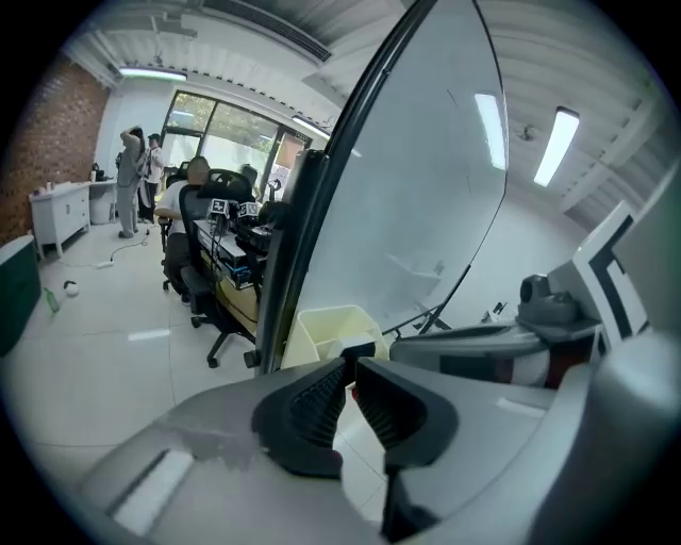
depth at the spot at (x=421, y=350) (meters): 0.09
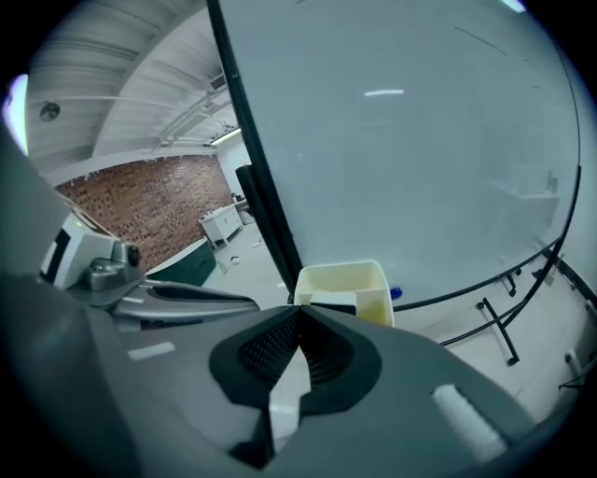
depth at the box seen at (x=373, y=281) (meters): 0.19
